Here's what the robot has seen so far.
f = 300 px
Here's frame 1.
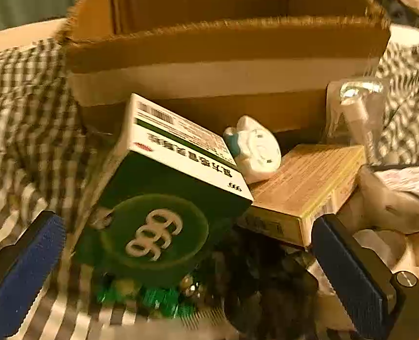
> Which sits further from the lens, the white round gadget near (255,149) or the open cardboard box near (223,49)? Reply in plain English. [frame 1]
The white round gadget is further away.
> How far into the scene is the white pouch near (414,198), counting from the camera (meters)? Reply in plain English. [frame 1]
Close to 0.180 m.
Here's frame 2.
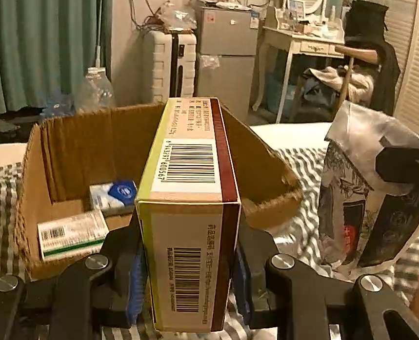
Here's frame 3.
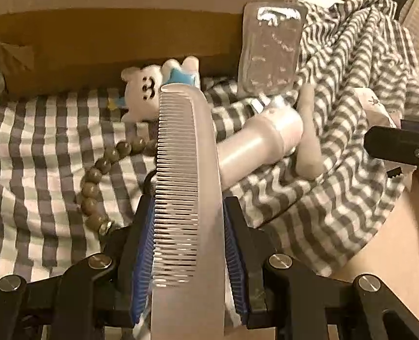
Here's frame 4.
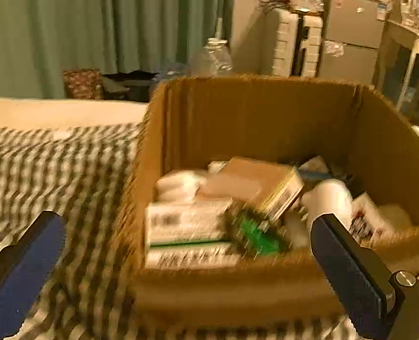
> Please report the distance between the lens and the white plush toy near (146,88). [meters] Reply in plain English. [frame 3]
Approximately 0.219 m.
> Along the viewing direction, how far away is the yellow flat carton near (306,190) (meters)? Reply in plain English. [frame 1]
0.208 m.
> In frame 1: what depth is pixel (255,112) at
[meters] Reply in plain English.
The camera is 0.230 m from pixel (255,112).
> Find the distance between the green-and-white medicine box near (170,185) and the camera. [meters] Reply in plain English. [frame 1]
0.136 m, roughly.
